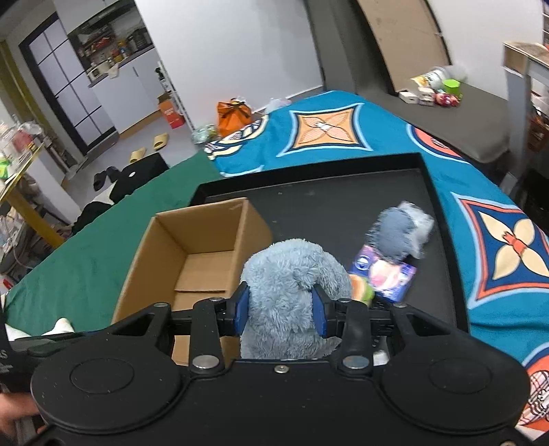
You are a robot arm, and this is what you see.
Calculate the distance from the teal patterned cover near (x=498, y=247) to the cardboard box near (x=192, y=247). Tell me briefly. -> I'd say 45.4 centimetres.
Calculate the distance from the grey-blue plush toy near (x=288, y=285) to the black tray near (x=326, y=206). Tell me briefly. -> I'd say 27.6 centimetres.
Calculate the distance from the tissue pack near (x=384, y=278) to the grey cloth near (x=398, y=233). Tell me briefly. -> I'd say 5.3 centimetres.
